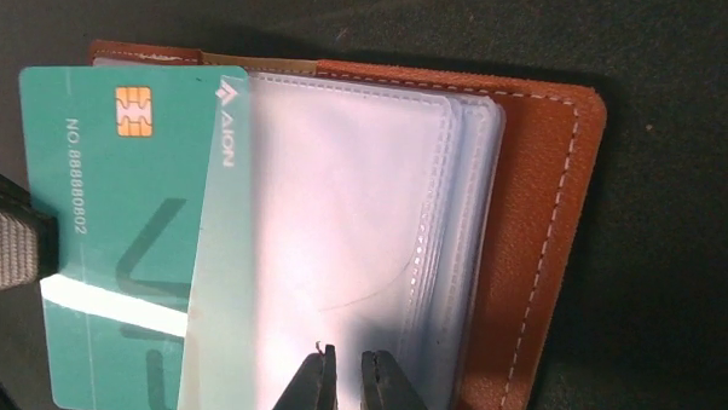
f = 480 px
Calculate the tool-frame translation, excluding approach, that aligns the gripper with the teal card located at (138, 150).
Left by 1.9in, then up by 1.5in

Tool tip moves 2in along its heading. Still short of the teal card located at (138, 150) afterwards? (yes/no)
No

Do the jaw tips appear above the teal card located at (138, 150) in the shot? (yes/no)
No

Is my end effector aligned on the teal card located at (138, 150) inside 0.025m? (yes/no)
No

